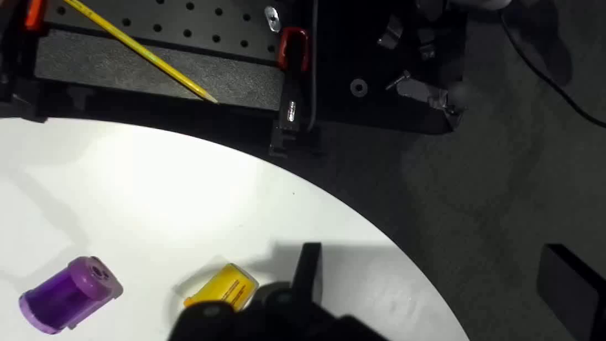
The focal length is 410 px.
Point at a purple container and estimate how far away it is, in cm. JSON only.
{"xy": [82, 287], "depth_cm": 35.6}
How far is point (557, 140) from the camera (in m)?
1.427
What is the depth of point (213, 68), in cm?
40.0
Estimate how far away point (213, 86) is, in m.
0.401
